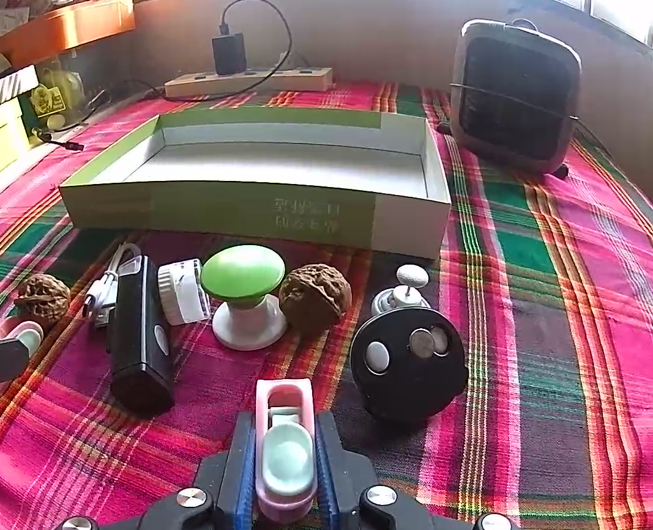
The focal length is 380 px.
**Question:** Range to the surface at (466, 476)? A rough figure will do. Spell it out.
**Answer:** four inches

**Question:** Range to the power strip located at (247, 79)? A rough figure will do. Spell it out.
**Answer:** twenty inches

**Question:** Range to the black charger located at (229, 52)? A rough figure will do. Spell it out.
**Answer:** twenty inches

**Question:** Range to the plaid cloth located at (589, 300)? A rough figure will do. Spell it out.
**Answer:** seven inches

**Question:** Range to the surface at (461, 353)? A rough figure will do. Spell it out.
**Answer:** five inches

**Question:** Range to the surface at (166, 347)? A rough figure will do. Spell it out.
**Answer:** five inches

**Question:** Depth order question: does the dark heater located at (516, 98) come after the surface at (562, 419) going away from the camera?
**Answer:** yes

